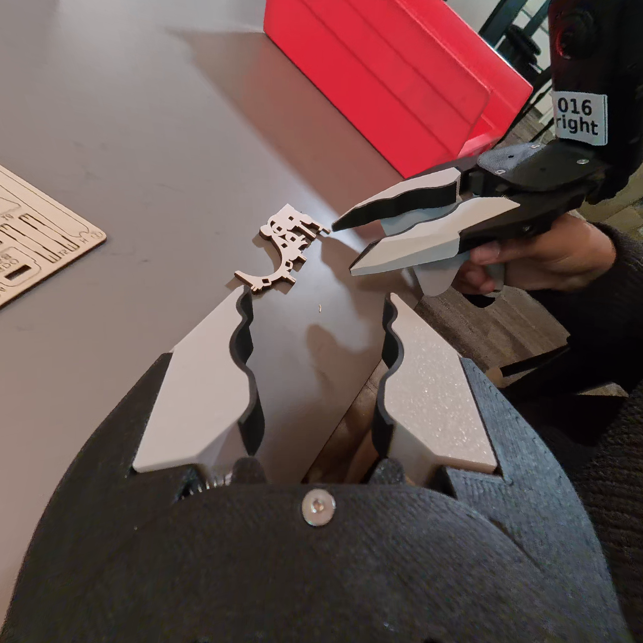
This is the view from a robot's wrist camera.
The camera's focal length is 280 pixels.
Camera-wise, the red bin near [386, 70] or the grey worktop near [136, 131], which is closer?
The grey worktop is closer.
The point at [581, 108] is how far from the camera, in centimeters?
Close to 15.7 centimeters.
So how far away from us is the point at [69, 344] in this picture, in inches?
Estimated at 4.8 inches.
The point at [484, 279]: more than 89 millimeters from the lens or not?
Yep.
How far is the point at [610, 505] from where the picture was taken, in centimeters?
14.2 centimeters from the camera.
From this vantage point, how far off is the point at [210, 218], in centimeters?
It's 18.3 centimeters away.
